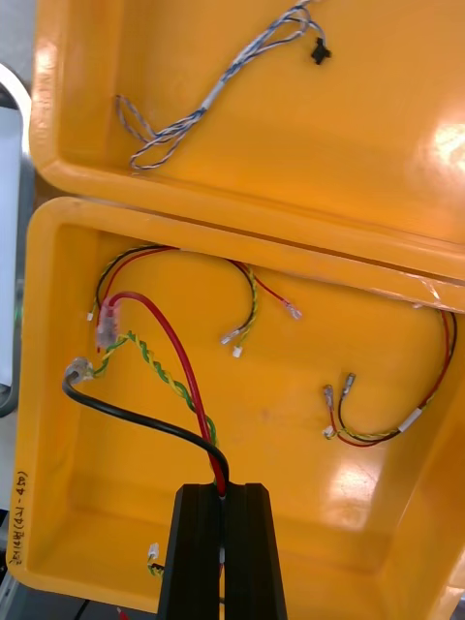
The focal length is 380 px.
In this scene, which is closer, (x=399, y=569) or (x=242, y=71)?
(x=242, y=71)

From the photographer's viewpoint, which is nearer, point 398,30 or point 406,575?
point 398,30

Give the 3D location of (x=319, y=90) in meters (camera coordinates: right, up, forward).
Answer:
(0.062, 0.144, 0.248)

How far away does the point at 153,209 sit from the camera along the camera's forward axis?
0.701 feet

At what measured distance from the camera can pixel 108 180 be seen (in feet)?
0.691

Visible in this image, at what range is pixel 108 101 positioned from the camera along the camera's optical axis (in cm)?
25.1

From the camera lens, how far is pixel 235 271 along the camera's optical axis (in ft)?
0.937

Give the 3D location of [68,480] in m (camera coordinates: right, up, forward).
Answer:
(-0.139, -0.153, 0.339)

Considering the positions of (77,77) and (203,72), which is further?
(203,72)

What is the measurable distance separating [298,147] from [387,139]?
0.194ft

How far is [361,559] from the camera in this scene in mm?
358

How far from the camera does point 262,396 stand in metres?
0.313

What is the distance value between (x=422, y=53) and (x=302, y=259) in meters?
0.158

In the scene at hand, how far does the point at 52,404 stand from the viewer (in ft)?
0.885

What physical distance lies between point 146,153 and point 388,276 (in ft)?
0.586

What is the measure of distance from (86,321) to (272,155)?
0.604 ft

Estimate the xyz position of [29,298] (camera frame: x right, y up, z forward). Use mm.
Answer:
(-118, 7, 231)

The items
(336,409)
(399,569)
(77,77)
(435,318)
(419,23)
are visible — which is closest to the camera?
(77,77)

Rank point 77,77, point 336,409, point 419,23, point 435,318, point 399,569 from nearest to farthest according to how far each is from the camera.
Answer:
1. point 77,77
2. point 419,23
3. point 435,318
4. point 336,409
5. point 399,569

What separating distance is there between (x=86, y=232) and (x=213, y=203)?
10.2 centimetres

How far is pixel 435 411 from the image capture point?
0.310 metres

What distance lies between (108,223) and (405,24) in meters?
0.220

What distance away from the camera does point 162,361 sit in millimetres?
309
